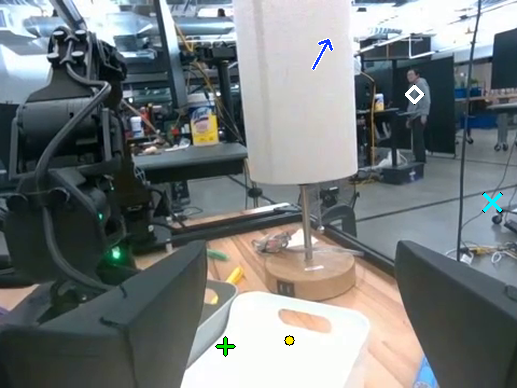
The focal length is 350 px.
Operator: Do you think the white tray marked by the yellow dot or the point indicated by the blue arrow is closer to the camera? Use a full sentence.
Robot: Of the white tray marked by the yellow dot and the point indicated by the blue arrow, the one in front from the camera's view is the white tray marked by the yellow dot.
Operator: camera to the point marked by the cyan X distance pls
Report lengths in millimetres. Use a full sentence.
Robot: Measured from the camera, the point marked by the cyan X is 3469 mm away.
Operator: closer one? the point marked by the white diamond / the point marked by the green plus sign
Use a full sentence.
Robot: Comparing the point marked by the white diamond and the point marked by the green plus sign, the smaller distance from the camera belongs to the point marked by the green plus sign.
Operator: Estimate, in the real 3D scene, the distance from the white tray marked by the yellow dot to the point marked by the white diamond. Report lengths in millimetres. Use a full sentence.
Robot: From the white tray marked by the yellow dot to the point marked by the white diamond it is 4893 mm.
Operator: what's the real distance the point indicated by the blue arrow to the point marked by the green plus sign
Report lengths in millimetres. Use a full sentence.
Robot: The distance from the point indicated by the blue arrow to the point marked by the green plus sign is 344 mm.
